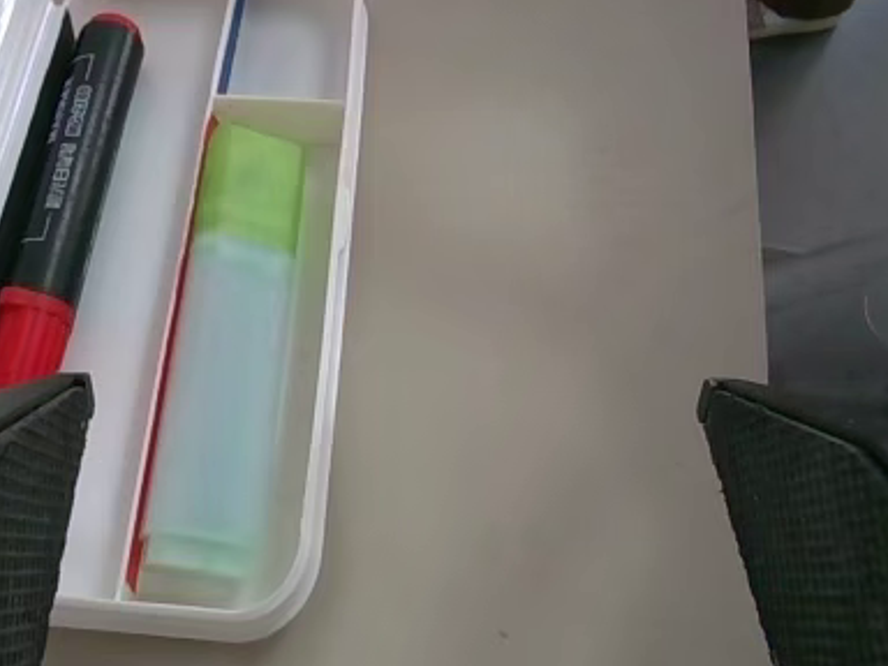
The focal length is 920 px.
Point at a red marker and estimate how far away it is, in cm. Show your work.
Position in the image: (61, 206)
Endpoints: (37, 200), (98, 215)
Span in the image = sqrt((98 - 37)**2 + (215 - 200)**2) = 63 px
Actual span ~ 1.5 cm
Depth = focal length * actual span / span in the image = 920 * 1.5 / 63 = 21.9 cm
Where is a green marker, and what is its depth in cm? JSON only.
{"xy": [230, 357], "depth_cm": 21.6}
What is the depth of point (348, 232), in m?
0.23
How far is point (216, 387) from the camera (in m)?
0.21
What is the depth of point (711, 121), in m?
0.25
